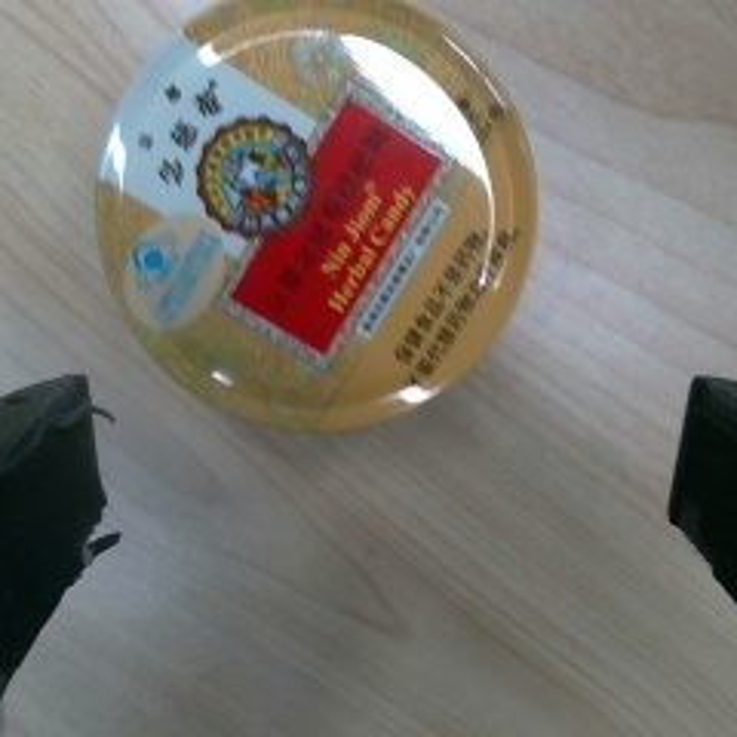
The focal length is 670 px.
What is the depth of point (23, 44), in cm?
11.8
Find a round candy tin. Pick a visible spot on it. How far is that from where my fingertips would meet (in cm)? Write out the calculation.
Where the fingertips would meet: pixel (382, 419), depth ≈ 11.2 cm
Round candy tin: pixel (314, 188), depth ≈ 10.2 cm
Ahead = object depth − fingertip depth = 10.2 − 11.2 = -1.0 cm
Right of the fingertips ≈ -1.1 cm
Down from the fingertips ≈ -3.6 cm
Distance = √(ahead² + right² + down²) = √((-1.0)² + (-1.1)² + (-3.6)²) = 3.9 cm
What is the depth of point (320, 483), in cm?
13.5
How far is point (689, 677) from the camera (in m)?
0.148
